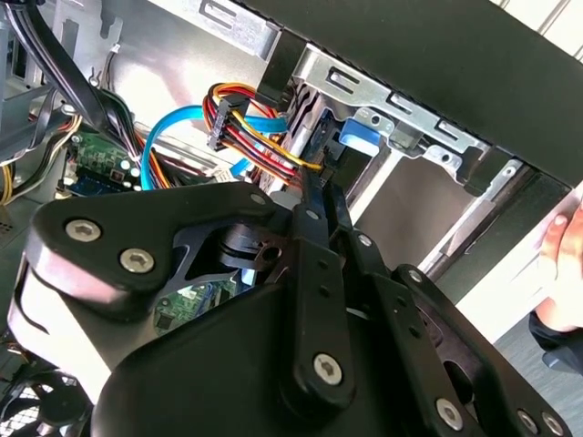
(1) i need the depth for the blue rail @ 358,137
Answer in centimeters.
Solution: ~14.5cm
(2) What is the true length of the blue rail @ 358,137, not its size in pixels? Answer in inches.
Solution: ~0.7in
